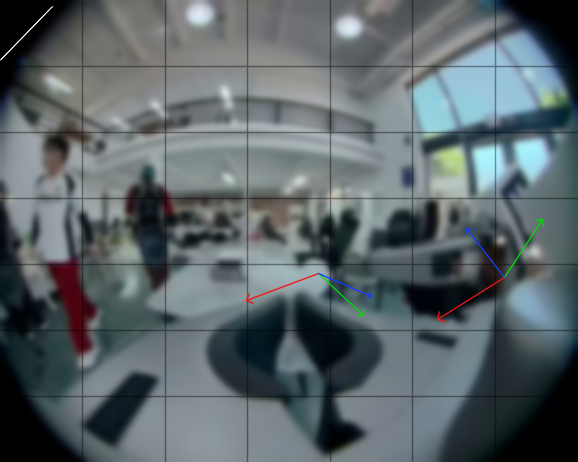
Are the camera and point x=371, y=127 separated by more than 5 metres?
No
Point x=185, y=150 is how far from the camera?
About 2.17 metres.
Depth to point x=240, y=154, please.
About 3.21 metres from the camera.
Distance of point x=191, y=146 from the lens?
Somewhere near 2.14 metres.
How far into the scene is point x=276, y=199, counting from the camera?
About 5.37 metres.
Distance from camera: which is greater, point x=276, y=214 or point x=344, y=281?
My answer is point x=276, y=214.
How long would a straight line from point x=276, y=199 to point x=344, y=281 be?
Best guess: 4.64 metres.
